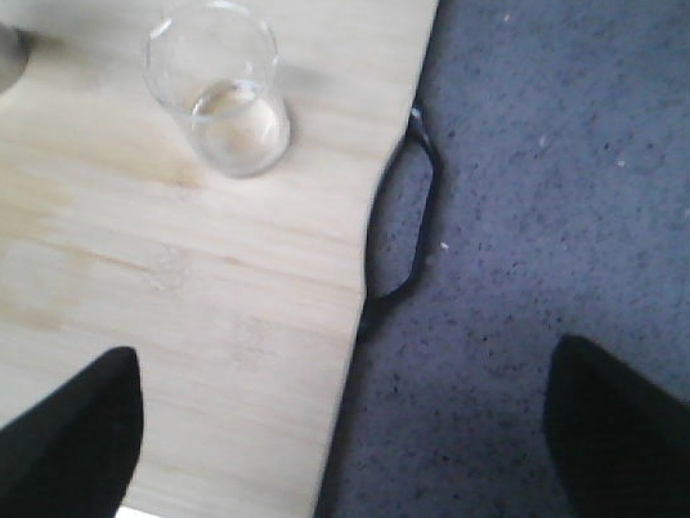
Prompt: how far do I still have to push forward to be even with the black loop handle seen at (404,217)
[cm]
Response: Approx. 17.6 cm.

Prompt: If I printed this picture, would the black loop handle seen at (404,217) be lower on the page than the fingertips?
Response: No.

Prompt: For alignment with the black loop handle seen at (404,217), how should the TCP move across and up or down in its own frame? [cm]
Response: 2.7 cm right, 3.3 cm down.

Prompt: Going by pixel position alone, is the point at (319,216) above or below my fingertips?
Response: Above.

